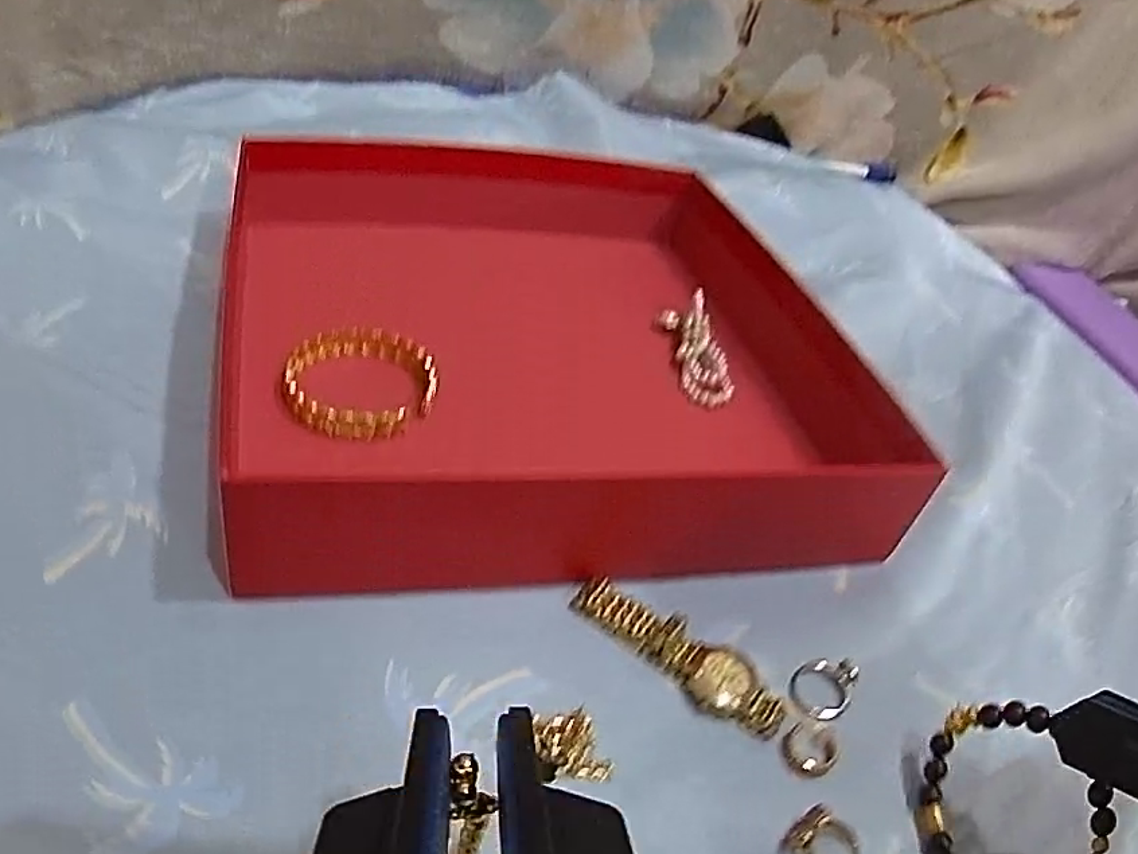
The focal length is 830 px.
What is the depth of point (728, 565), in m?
0.27
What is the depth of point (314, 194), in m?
0.38
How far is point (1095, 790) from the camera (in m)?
0.17
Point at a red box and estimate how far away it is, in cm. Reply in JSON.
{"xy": [841, 478], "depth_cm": 24.5}
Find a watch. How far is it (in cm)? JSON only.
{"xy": [713, 678], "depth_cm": 23.3}
